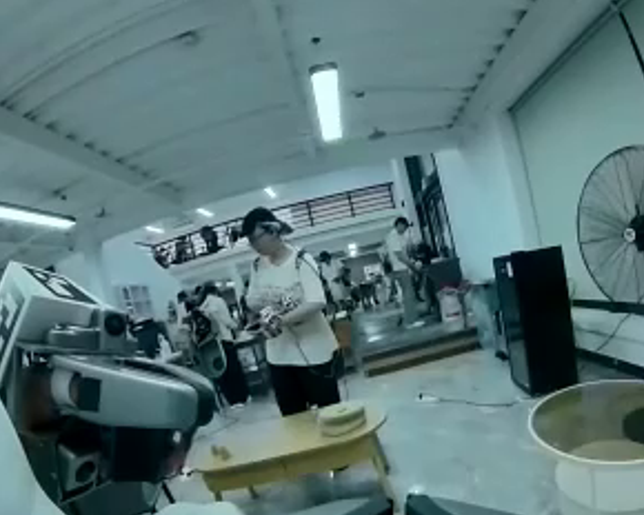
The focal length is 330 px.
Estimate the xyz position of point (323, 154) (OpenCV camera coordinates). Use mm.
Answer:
(-9, -1317, 4371)

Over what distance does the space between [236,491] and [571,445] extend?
6.401 ft

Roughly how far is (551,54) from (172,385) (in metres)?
3.315

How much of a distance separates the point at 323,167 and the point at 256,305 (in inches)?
113.00

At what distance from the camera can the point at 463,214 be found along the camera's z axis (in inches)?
181.61

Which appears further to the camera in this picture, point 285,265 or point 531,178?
point 531,178

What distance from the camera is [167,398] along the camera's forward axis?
0.168 meters

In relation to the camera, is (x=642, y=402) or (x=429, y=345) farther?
(x=429, y=345)

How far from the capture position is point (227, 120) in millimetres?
3239

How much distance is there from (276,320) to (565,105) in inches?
112.27

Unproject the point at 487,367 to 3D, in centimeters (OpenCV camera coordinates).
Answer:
(159.4, 104.1, 284.0)

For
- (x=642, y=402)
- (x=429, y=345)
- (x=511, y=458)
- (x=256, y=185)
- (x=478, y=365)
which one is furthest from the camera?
(x=256, y=185)

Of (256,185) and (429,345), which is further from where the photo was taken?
(256,185)

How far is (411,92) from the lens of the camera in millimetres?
3331

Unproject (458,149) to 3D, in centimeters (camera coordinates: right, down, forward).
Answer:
(179.1, -154.3, 435.1)

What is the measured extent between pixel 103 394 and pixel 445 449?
6.541 ft

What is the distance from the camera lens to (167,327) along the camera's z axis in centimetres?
499.8

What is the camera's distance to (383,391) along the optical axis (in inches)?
119.60

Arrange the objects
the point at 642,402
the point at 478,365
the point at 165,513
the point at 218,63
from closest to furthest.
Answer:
the point at 642,402 < the point at 165,513 < the point at 218,63 < the point at 478,365

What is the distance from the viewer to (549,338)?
1.896 m

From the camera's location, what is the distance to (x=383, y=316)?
16.598ft

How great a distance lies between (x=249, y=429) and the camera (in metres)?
1.684

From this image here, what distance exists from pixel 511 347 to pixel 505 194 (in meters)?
1.872
